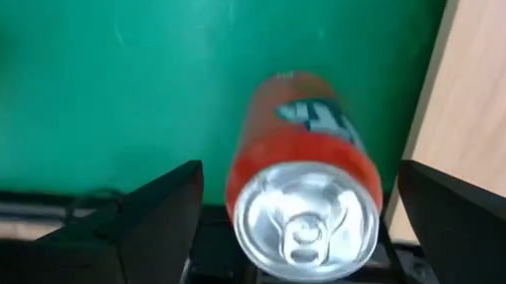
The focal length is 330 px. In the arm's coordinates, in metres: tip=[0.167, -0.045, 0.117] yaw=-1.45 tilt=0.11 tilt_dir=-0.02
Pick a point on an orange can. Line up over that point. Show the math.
Orange can: at (301, 185)
Going straight down, the gripper lands at: (301, 175)
Error right in the picture ~ -0.002 m
Error up in the picture ~ 0.005 m (measured in the arm's xy plane; from this camera angle, the point appears below the landing spot)
Picture right, in the arm's axes = (cos(yaw), sin(yaw)) = (cos(-1.45), sin(-1.45)) = (0.121, -0.993)
Picture up, in the arm's axes = (-sin(yaw), cos(yaw)) = (0.993, 0.121)
Move = error right * picture right + error up * picture up = -0.002 * (0.121, -0.993) + 0.005 * (0.993, 0.121) = (0.005, 0.003) m
Target = tip + move = (0.167, -0.045) + (0.005, 0.003) = (0.172, -0.042) m
Distance to move = sqrt(0.005**2 + 0.003**2) = 0.006 m
Lined up to begin with (within 0.02 m)? 0.006 < 0.02, so yes
